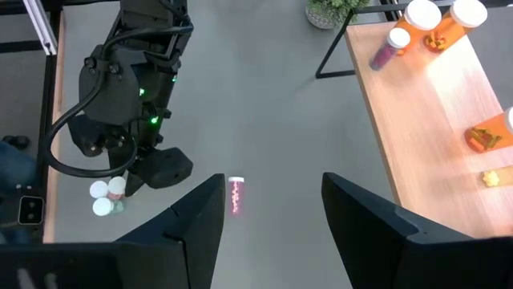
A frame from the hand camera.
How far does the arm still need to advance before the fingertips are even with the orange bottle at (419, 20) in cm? 27.1
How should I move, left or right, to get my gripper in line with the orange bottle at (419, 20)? right
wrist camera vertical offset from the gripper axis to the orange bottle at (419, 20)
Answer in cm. 8.7 up
